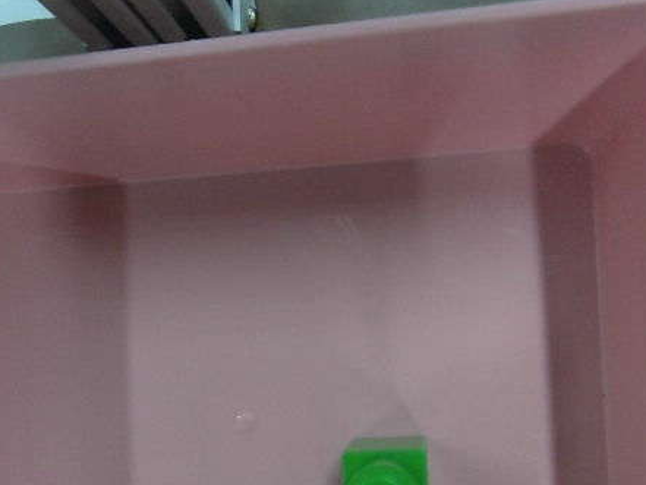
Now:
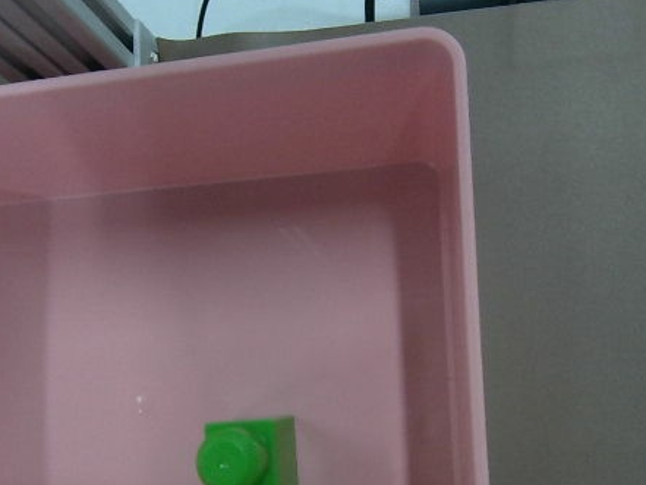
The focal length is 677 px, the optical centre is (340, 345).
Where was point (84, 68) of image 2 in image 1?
[176, 24]
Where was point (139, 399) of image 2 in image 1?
[240, 415]
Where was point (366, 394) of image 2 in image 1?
[508, 411]
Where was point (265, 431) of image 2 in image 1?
[416, 464]
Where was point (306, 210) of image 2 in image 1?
[434, 198]
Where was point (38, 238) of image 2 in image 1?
[113, 227]
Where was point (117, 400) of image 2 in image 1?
[214, 416]
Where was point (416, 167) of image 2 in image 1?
[566, 149]
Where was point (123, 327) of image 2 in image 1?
[219, 332]
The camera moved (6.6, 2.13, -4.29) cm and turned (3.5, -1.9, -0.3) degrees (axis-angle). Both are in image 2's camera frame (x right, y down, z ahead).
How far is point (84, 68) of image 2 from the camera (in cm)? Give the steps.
Match in image 1: (176, 24)
Lens distortion: small
Without the rotation = (176, 24) rotated by (-3.5, 1.9, 0.3) degrees = (205, 75)
Disparity in x = 205 − 84 = 121 px
Pixels from centre = 205 − 340 = -135 px
Depth = (focal length × move right − pixels from centre × move ahead) / disparity = (677 × 6.6 − (-135) × (-4.29)) / 121 = (4468.2 − 579.15) / 121 = 3889.05 / 121 = 32.1 cm
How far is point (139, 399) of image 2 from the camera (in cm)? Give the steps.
Match in image 1: (240, 415)
Lens distortion: small
Without the rotation = (240, 415) rotated by (-3.5, 1.9, 0.3) degrees = (262, 456)
Disparity in x = 262 − 139 = 123 px
Pixels from centre = 262 − 340 = -78 px
Depth = (focal length × move right − pixels from centre × move ahead) / disparity = (677 × 6.6 − (-78) × (-4.29)) / 123 = (4468.2 − 334.62) / 123 = 4133.58 / 123 = 33.6 cm
